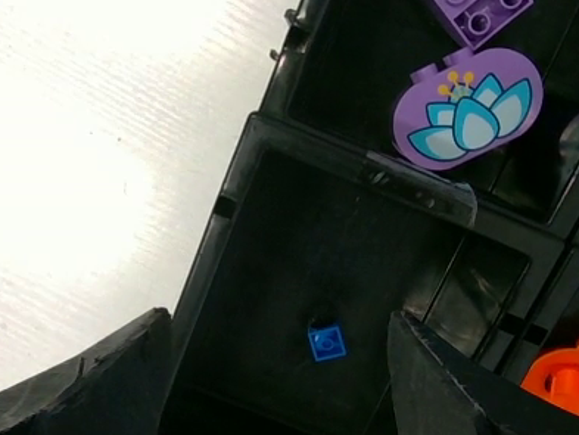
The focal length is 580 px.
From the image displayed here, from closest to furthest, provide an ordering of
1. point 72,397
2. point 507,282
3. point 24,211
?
1. point 72,397
2. point 507,282
3. point 24,211

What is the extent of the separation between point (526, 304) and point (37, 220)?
0.777 ft

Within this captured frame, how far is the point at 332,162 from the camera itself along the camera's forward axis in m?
0.201

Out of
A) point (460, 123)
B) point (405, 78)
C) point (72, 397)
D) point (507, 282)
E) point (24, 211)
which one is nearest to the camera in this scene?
point (72, 397)

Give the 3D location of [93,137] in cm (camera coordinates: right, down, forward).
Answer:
(-9.7, -3.9, 29.0)

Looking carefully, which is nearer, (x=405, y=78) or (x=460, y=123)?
(x=460, y=123)

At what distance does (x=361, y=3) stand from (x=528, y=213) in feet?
0.402

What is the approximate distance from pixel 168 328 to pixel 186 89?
16.3 cm

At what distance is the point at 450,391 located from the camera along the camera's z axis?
8.8cm

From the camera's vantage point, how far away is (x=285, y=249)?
0.290 m

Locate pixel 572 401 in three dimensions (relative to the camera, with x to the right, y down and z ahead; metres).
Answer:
(0.137, 0.089, 0.272)

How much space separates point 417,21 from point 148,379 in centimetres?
21.1

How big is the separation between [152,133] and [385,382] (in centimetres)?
17.4

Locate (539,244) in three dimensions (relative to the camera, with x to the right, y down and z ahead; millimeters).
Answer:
(88, 9, 200)

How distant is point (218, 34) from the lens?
0.911ft

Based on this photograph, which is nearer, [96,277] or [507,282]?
[507,282]

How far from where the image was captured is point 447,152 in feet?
0.808

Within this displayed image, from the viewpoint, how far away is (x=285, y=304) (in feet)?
0.970

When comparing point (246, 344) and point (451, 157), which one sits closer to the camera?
point (451, 157)

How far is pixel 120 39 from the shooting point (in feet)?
0.922

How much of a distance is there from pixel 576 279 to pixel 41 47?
10.13 inches

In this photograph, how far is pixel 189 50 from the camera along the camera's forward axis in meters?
0.280

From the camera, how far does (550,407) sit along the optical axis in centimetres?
8.2
